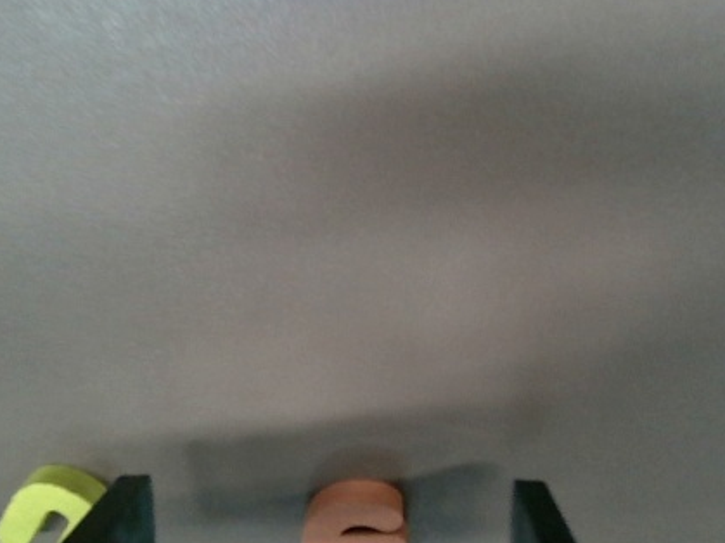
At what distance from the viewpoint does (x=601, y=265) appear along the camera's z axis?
0.469ft

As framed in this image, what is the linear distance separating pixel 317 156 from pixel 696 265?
84mm

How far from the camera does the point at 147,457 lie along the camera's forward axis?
0.163m

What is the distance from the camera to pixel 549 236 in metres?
0.142

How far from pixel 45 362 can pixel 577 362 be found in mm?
122

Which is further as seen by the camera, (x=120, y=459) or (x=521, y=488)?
(x=120, y=459)

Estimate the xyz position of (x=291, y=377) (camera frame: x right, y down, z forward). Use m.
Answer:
(-0.016, 0.024, 0.155)

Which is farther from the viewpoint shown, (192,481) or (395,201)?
(192,481)

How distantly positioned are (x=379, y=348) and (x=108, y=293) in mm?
62

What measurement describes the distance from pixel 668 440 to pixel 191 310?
11.4 cm

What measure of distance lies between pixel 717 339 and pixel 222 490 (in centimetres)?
12.1

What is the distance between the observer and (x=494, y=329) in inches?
5.85

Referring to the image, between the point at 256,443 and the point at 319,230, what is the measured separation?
0.179 feet

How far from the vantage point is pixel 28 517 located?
16.1 cm

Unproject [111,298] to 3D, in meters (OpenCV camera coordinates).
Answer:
(-0.056, 0.006, 0.151)

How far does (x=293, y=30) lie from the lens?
0.132 metres

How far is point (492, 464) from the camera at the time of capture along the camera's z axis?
0.520 feet

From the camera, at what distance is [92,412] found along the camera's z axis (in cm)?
16.0

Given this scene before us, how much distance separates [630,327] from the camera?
0.481 feet

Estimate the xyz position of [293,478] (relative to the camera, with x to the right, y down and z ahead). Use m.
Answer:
(-0.017, 0.050, 0.163)
